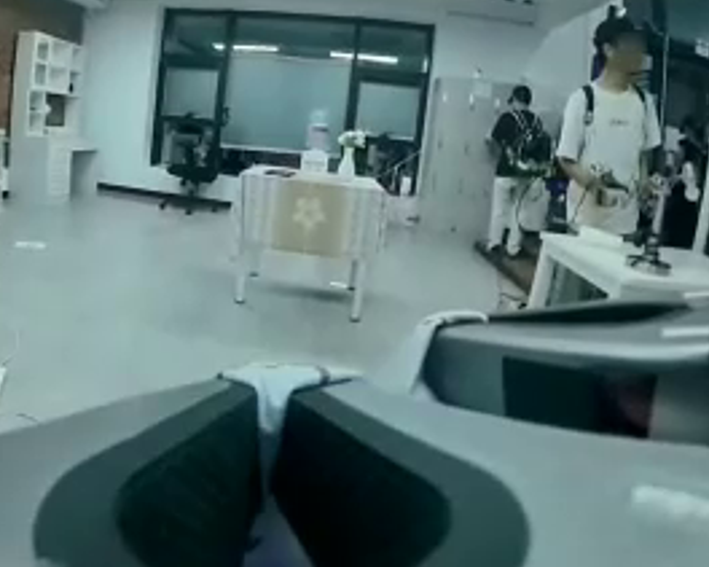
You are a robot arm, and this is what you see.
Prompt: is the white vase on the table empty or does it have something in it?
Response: it has flowers in it

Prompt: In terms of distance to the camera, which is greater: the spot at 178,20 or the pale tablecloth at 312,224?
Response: The spot at 178,20.

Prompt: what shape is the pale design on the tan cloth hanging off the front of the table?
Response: flower

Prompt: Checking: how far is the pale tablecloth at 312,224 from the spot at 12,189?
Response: 3.01 m.

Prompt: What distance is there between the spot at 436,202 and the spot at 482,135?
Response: 0.75 m.

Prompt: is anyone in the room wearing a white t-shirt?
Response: yes, a person on the right has a white t-shirt on.

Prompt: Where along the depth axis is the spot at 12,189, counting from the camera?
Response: 2.75 m.

